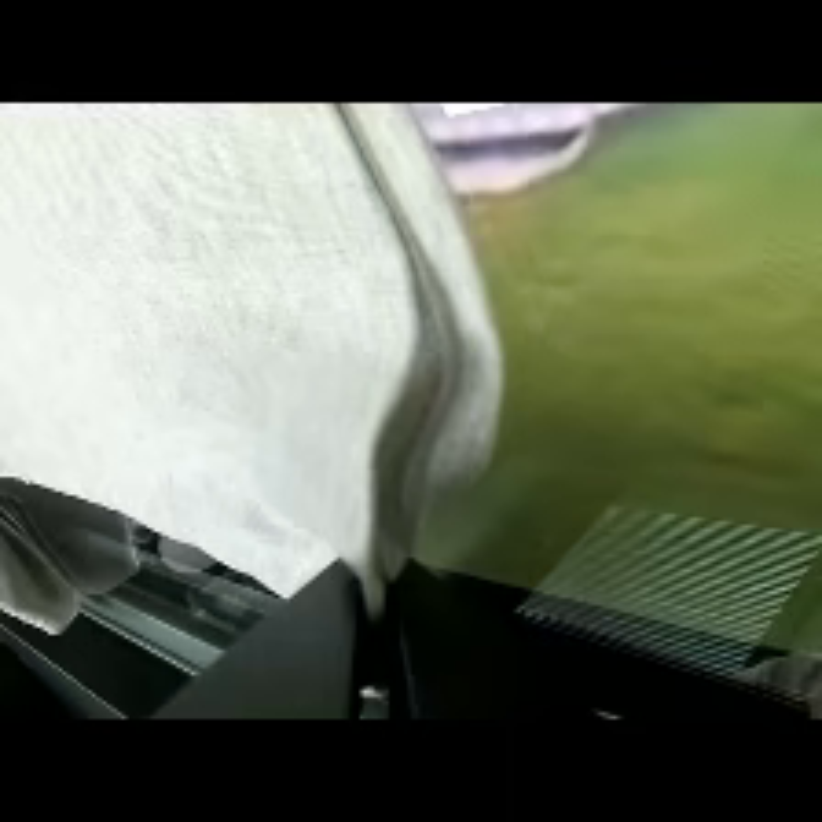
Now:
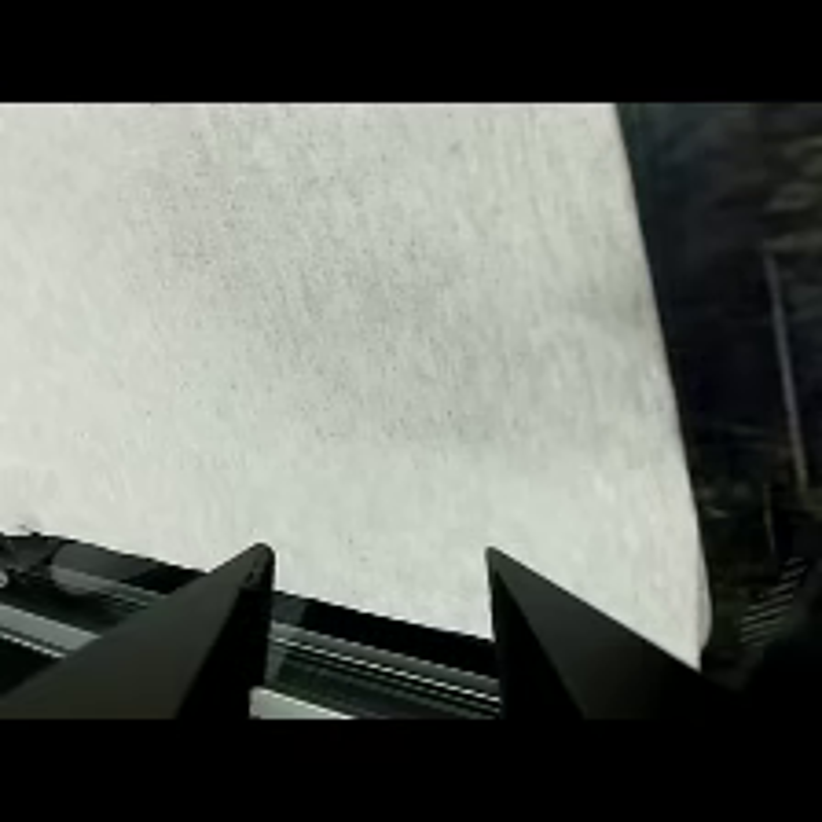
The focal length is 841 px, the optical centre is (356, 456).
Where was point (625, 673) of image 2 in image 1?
on the gripper
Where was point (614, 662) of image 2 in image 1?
on the gripper
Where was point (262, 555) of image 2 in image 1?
on the gripper
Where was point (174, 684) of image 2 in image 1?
on the gripper
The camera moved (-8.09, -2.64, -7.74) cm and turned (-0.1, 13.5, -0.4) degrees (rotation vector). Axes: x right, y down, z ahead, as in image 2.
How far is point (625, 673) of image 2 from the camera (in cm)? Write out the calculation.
Match in image 1: it moves with the camera, so can't triangulate
Depth ≈ 10.9 cm
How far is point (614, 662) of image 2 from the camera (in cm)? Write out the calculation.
Match in image 1: it moves with the camera, so can't triangulate
Depth ≈ 11.2 cm
